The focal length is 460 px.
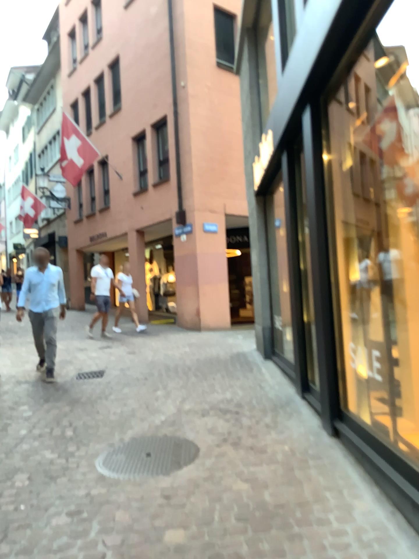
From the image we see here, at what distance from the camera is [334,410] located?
3.28 metres

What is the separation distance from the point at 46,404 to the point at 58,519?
2337 millimetres

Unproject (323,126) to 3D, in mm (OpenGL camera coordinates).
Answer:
(845, 1083, -3416)

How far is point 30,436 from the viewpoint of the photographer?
3.73 meters

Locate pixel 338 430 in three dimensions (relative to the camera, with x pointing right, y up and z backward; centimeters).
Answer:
(87, -105, -311)

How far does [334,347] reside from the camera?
3305 mm

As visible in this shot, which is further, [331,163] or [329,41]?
[331,163]

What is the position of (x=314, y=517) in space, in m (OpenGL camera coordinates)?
(0.51, -1.19, -2.25)

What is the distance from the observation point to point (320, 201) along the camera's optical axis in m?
3.44

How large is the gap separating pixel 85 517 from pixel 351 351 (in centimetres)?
178

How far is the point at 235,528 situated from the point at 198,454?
0.94 m

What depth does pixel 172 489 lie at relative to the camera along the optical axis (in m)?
2.66

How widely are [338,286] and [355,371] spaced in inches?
23.7

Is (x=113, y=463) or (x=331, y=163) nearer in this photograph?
(x=113, y=463)

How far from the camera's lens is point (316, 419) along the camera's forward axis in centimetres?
362

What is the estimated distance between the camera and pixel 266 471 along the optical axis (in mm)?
2789

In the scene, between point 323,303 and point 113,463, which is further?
point 323,303

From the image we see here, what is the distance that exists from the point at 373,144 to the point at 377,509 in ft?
8.17

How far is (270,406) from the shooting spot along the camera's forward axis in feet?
13.4

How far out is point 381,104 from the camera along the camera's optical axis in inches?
138

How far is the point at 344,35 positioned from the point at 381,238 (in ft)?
4.79
